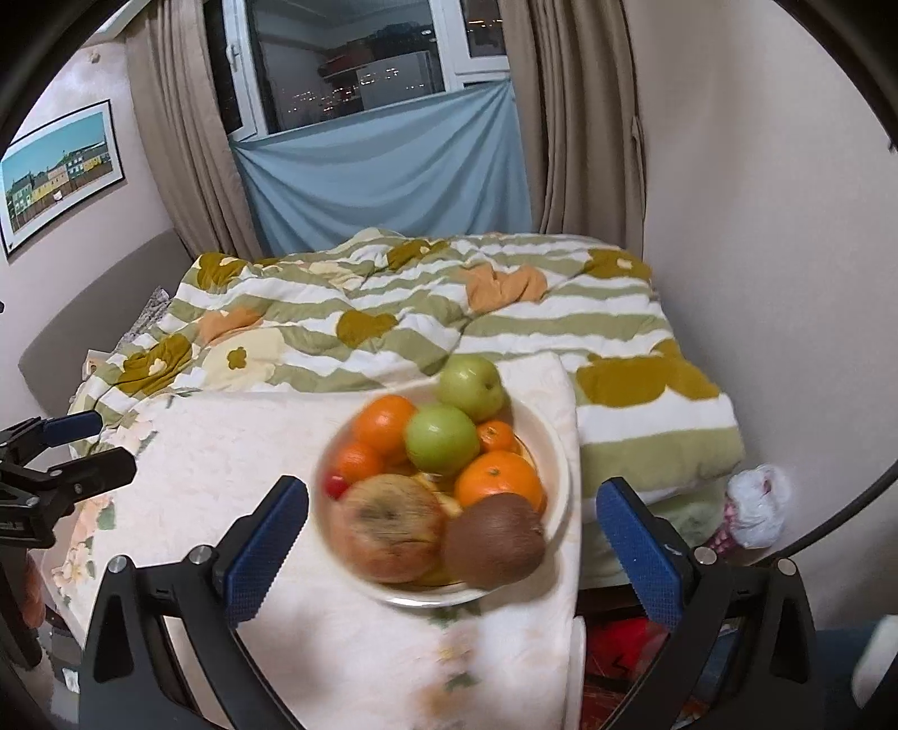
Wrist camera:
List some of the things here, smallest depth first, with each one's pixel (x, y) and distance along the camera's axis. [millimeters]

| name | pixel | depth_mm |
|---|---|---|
| orange fruit | [494, 473] | 217 |
| green apple | [440, 438] | 229 |
| orange fruit | [357, 461] | 233 |
| red cherry tomato | [335, 486] | 249 |
| white fruit bowl | [543, 443] | 256 |
| orange fruit | [493, 436] | 256 |
| green apple | [472, 384] | 258 |
| orange fruit | [381, 425] | 259 |
| bed | [247, 365] | 766 |
| striped duvet | [378, 309] | 888 |
| light blue cloth | [444, 164] | 1222 |

